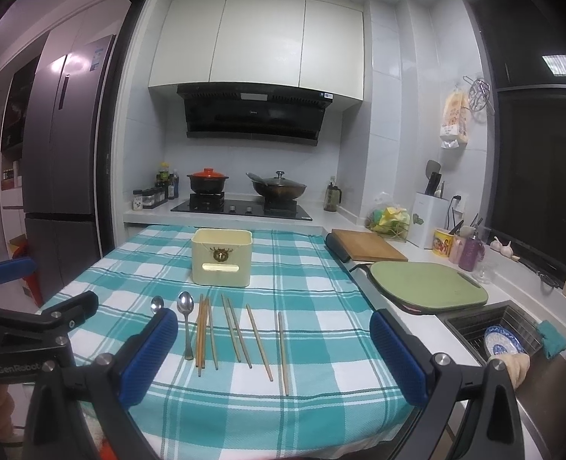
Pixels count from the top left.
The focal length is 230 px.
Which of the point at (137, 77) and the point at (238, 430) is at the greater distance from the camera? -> The point at (137, 77)
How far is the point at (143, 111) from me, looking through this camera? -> 103.7cm
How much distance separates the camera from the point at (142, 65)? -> 86.1cm
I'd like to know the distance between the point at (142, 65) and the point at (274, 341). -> 141.5cm
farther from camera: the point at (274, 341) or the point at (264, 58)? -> The point at (264, 58)
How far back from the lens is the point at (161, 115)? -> 127.7cm
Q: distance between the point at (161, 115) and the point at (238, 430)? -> 166.8cm
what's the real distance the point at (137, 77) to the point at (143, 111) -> 21.9cm
